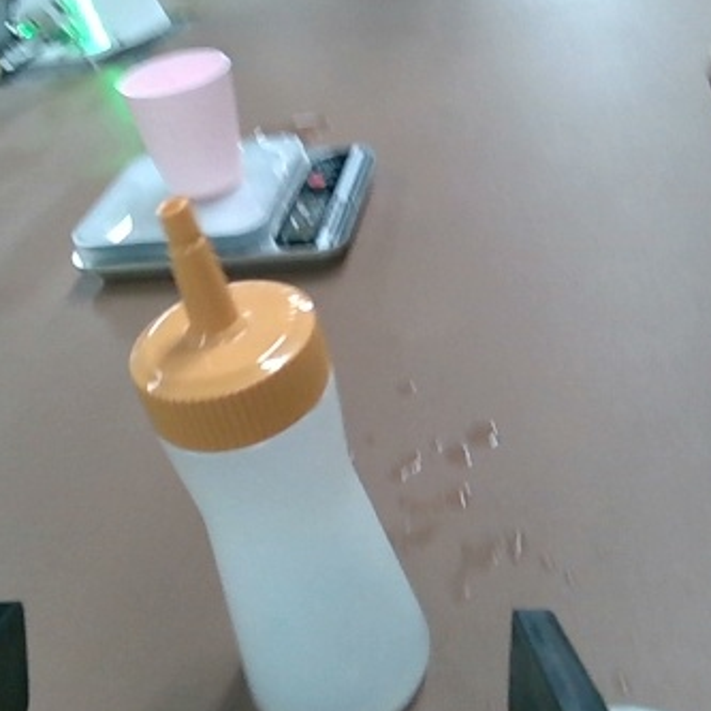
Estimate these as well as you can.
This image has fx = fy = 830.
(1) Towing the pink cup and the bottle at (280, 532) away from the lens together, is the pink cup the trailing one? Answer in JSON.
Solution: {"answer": "no"}
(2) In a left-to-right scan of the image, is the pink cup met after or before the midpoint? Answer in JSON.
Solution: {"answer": "before"}
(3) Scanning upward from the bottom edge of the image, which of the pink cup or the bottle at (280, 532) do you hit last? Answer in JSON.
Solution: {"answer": "the pink cup"}
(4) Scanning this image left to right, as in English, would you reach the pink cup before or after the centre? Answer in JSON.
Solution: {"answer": "before"}
